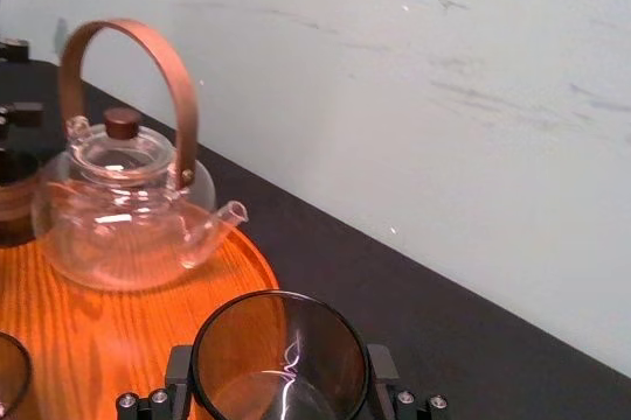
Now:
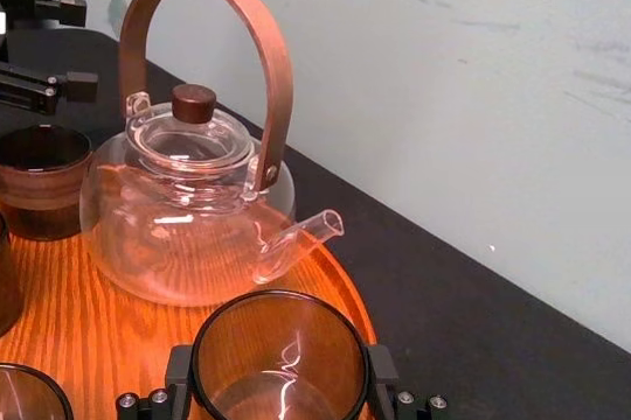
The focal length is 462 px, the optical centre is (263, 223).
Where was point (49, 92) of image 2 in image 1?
[1, 121]
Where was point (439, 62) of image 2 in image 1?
[335, 78]
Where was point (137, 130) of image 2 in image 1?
[78, 148]
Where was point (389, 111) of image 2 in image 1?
[301, 121]
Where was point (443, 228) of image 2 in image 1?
[354, 217]
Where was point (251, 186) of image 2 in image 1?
[172, 187]
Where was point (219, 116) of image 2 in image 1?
[144, 132]
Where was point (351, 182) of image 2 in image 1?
[277, 184]
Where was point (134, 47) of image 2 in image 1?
[71, 79]
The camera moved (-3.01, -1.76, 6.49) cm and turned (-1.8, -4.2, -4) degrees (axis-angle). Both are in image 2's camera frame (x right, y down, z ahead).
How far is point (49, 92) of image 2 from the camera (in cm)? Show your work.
Same point in image 1: (1, 121)
Lens distortion: small
Corrected for the turn = (1, 121) rotated by (1.8, 4.2, 4) degrees = (50, 93)
Parallax in x = 50 - 49 = 1 px, too small to triangulate
Depth: about 26.9 cm
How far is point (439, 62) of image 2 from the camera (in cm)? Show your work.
Same point in image 1: (335, 78)
Lens distortion: small
Corrected for the turn = (335, 78) rotated by (1.8, 4.2, 4) degrees = (382, 66)
Parallax in x = 382 - 439 = -57 px
Pixels from centre = 382 - 263 = 119 px
Depth = (focal length * move right - pixels from centre * move ahead) / parallax = (462 * (-3.01) - 119 * 6.49) / (-57) = (-1390.62 - 772.31) / (-57) = -2162.93 / (-57) = 37.9 cm
